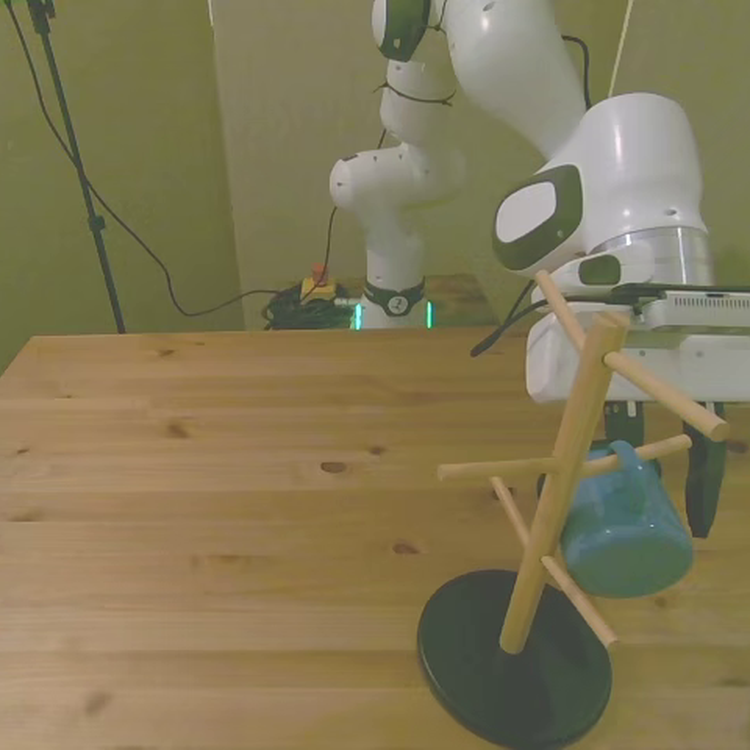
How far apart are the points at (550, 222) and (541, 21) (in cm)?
24.5
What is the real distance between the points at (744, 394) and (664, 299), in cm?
9.3
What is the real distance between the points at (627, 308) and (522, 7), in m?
0.349
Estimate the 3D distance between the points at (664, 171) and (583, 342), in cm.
14.3
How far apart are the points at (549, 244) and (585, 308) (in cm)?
9.2
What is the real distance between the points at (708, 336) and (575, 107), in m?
0.303
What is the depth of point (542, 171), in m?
0.529
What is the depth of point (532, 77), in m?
0.623
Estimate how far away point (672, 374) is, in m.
0.456
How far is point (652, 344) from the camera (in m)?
0.460
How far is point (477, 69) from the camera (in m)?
0.636
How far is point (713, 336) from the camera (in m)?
0.466
